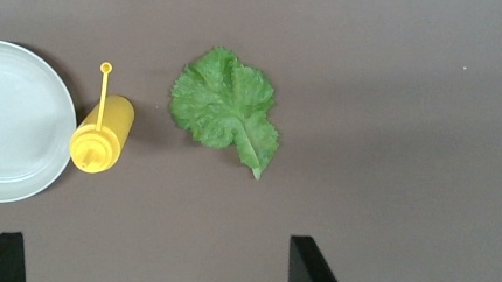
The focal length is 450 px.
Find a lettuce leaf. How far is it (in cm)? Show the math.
Pixel: (223, 97)
Opposite edges: (181, 74), (278, 137)
Size in pixels = sqrt((278 - 181)^2 + (137 - 74)^2) = 116 px
Actual size ≈ 14.3 cm
Distance from the camera = focal length * actual size / size in pixels = 450 * 14.3 / 116 = 55.5 cm
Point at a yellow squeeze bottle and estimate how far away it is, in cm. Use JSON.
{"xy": [98, 141], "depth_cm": 40.7}
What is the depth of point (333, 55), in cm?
55.2
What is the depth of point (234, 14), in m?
0.54
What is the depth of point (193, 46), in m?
0.55
